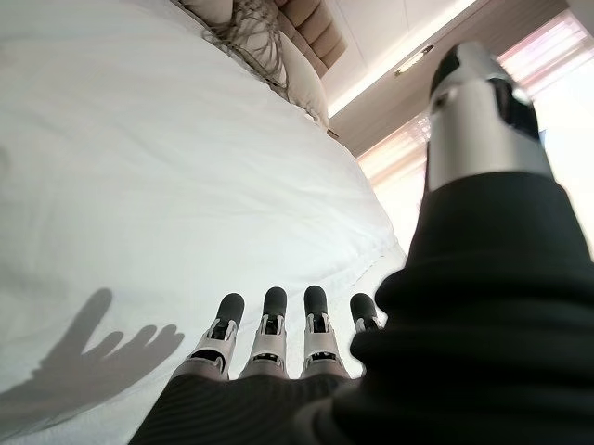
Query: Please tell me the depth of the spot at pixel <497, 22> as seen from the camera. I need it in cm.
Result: 219.8 centimeters
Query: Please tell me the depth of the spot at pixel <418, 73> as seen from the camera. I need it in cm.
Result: 266.3 centimeters
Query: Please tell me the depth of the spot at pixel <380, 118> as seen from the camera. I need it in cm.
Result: 299.2 centimeters
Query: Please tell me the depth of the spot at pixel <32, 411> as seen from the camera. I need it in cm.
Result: 23.9 centimeters
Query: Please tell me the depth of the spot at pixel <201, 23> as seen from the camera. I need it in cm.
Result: 95.1 centimeters
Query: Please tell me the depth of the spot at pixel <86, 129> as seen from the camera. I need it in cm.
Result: 31.6 centimeters
